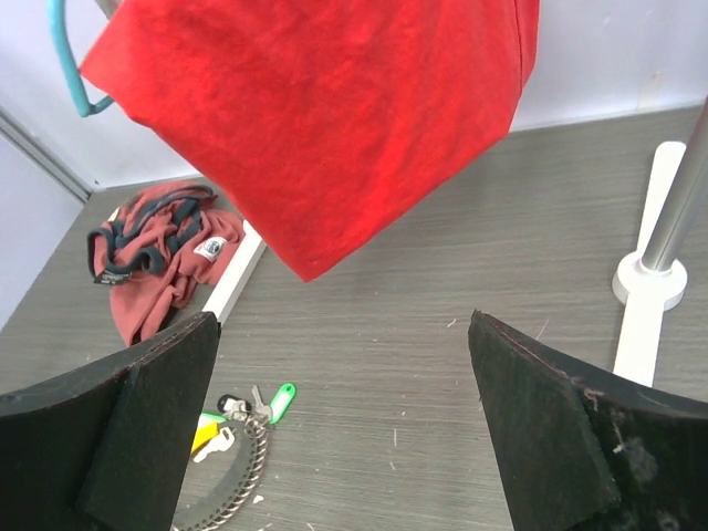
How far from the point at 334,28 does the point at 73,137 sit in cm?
75.9

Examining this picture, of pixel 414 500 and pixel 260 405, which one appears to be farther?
pixel 260 405

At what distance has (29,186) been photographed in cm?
85.1

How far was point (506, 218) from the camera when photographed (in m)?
0.534

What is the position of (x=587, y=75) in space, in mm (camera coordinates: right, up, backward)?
(309, 250, -553)

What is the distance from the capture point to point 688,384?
0.373m

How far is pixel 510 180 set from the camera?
565 mm

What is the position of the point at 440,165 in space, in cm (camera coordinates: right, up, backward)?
(8.3, 9.4, -38.7)

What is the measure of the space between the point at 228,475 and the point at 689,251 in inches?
20.90

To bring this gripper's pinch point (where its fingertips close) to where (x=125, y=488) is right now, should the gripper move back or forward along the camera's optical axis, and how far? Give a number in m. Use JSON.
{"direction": "back", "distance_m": 0.060}

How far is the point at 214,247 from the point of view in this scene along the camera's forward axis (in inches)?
24.87

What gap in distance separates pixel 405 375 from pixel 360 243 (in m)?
0.157

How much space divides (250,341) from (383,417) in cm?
20.4

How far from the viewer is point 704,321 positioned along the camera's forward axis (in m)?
0.397

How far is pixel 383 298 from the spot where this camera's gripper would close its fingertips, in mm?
379

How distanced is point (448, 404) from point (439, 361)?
47 mm

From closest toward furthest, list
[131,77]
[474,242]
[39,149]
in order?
[131,77] < [474,242] < [39,149]

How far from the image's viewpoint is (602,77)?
0.553 metres

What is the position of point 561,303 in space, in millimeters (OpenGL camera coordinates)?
(222, -35, -450)

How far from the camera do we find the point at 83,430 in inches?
2.97

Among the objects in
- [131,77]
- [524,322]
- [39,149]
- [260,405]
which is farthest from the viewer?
[39,149]

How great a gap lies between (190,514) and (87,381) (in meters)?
0.445

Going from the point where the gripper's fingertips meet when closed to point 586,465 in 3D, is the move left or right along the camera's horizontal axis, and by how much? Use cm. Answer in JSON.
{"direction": "right", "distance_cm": 4.5}

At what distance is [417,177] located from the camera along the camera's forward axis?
38.3cm

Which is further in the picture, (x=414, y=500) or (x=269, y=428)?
(x=269, y=428)

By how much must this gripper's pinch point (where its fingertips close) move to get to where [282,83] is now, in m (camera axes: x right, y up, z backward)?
(-0.041, 0.141, -0.135)

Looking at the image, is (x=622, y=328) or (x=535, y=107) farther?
(x=535, y=107)
